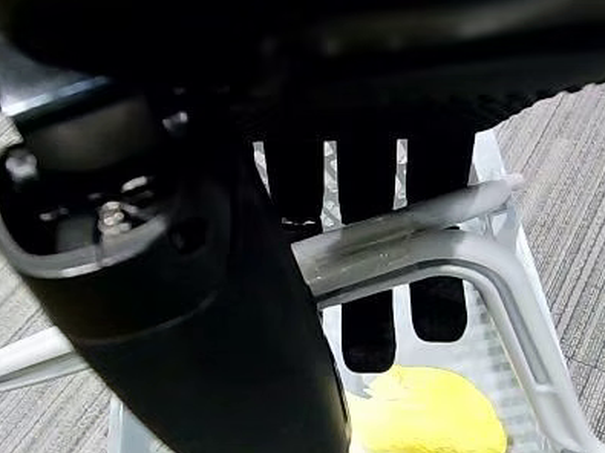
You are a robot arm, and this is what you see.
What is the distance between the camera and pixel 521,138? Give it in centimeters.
91.7 centimeters
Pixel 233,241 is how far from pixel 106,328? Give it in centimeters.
2.0 centimeters
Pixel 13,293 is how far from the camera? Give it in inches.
43.4 inches
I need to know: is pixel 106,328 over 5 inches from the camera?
no
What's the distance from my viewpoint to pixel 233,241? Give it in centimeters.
6.1 centimeters
